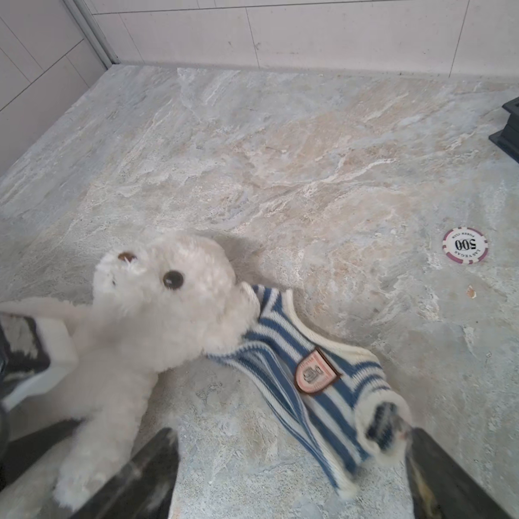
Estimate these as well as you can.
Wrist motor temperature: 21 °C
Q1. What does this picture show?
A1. A white plush bear lies beside a small blue-and-white striped garment on a marbled grey and beige surface, with a poker chip off to the right.

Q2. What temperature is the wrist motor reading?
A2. The wrist motor is reading 21 °C.

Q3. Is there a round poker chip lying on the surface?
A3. Yes, a round poker chip is lying on the surface.

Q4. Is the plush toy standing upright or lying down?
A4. The plush toy is lying down.

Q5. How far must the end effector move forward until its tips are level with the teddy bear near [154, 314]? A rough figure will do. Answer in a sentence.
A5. Along the gripper's pointing direction, the teddy bear near [154, 314] lies ahead of the fingertips by 14 cm.

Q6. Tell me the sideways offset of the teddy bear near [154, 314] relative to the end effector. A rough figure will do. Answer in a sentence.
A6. Taken left-right from the claw, the teddy bear near [154, 314] is located 11 cm to the left.

